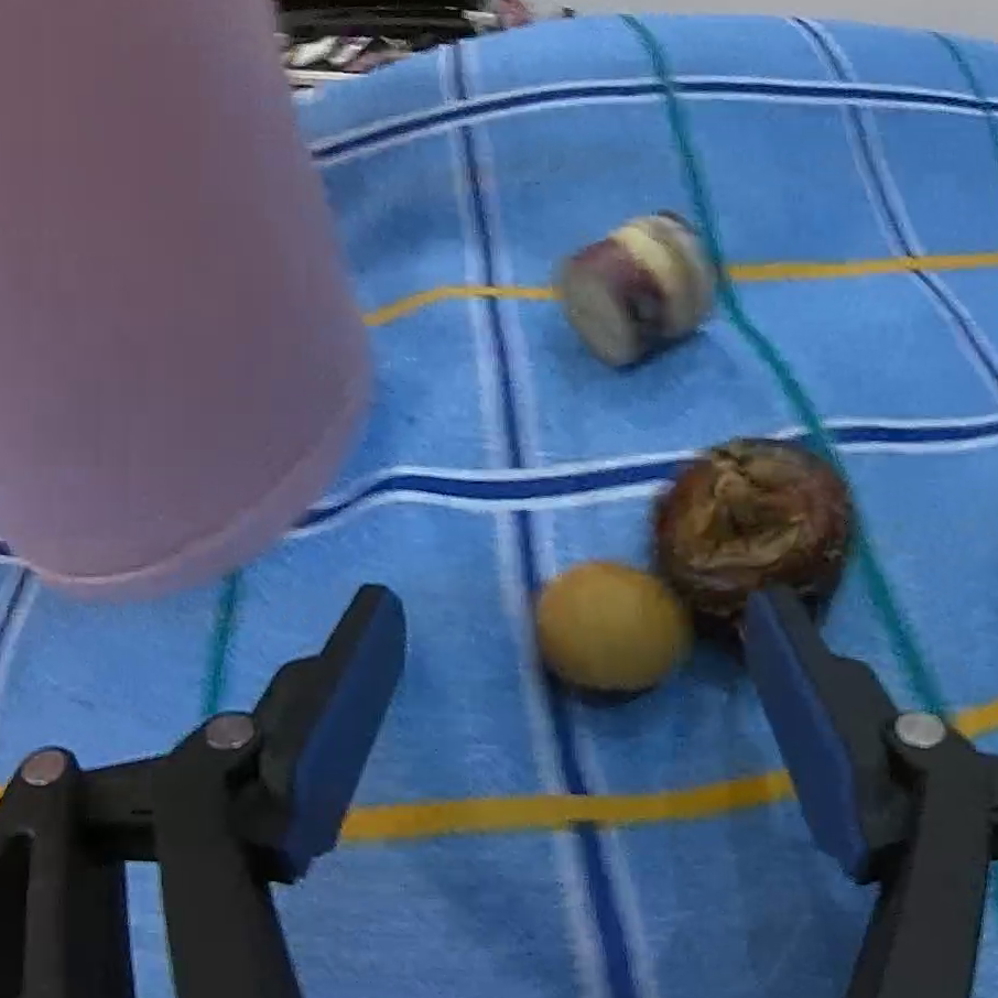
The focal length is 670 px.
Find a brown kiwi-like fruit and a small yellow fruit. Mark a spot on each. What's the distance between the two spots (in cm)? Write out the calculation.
Brown kiwi-like fruit: at (750, 517), depth ≈ 12.9 cm
Small yellow fruit: at (609, 626), depth ≈ 12.0 cm
Gap in the image plane ≈ 3.4 cm
Depth gap = 12.9 - 12.0 = 0.9 cm
Distance = √(gap in the image plane² + depth gap²) = √(3.4² + 0.9²) = 3.5 cm
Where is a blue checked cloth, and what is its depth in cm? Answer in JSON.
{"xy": [671, 948], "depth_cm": 8.9}
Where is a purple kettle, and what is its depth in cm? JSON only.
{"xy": [77, 387], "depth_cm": 10.7}
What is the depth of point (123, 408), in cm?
11.6
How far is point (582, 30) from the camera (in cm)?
24.2
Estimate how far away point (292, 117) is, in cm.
14.1
